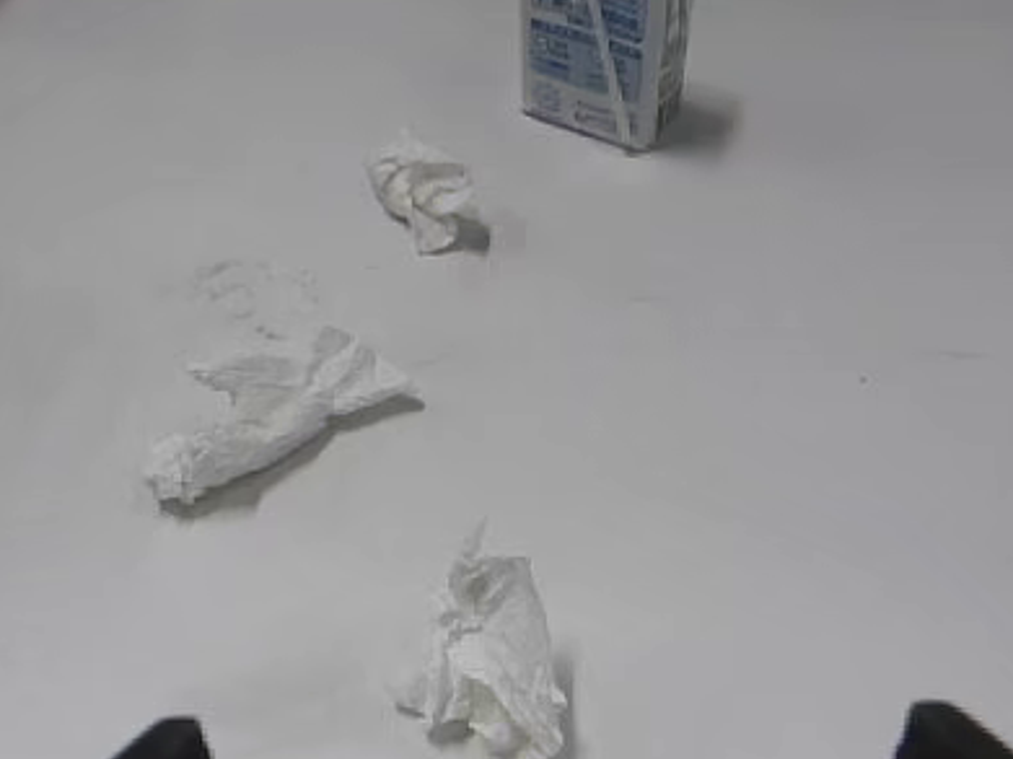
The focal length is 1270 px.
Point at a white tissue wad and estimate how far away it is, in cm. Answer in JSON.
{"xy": [288, 392], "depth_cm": 41.4}
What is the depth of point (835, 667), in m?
0.367
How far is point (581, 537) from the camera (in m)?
0.393
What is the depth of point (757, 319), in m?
0.457
